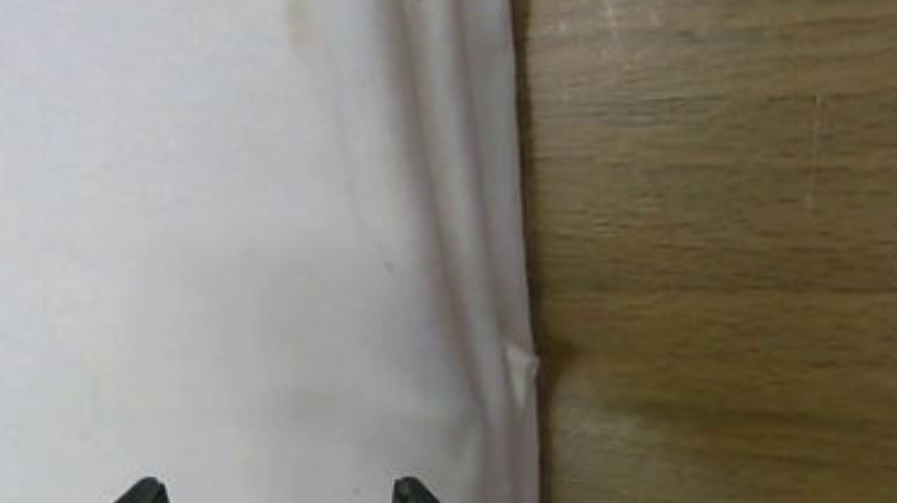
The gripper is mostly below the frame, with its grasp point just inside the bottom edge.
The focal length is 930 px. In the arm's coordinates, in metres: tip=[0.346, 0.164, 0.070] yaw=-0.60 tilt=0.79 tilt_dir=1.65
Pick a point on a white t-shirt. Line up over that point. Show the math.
White t-shirt: at (114, 109)
Going straight down, the gripper lands at: (375, 436)
Error right in the image: about -0.058 m
Error up in the image: about 0.061 m
Image right, in the arm's axes = (cos(yaw), sin(yaw)) = (cos(-0.60), sin(-0.60)) = (0.825, -0.565)
Image up, in the arm's axes = (-sin(yaw), cos(yaw)) = (0.565, 0.825)
Move = error right * image right + error up * image up = -0.058 * (0.825, -0.565) + 0.061 * (0.565, 0.825) = (-0.013, 0.083) m
New position = tip + move = (0.346, 0.164) + (-0.013, 0.083) = (0.333, 0.247) m
Distance to move = sqrt((-0.013)^2 + 0.083^2) = 0.084 m
Lined up before moving (within 0.02 m)? 0.084 >= 0.02, so no
